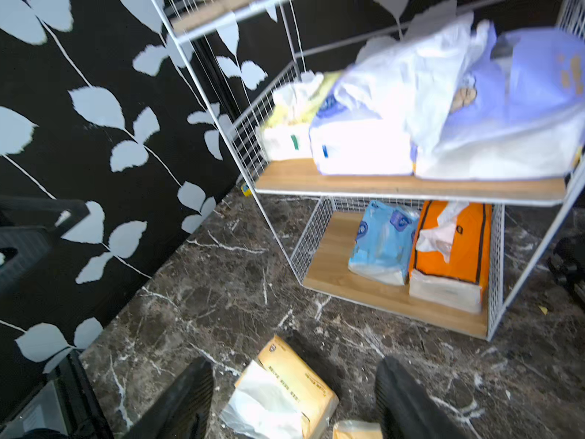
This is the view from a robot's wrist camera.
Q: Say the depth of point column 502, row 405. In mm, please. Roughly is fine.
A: Approximately 293 mm
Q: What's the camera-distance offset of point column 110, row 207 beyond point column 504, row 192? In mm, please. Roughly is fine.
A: Approximately 413 mm
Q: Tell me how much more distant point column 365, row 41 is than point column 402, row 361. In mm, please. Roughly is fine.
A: Approximately 96 mm
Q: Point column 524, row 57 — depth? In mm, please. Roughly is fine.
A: Approximately 174 mm
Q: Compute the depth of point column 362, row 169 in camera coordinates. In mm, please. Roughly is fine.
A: Approximately 240 mm
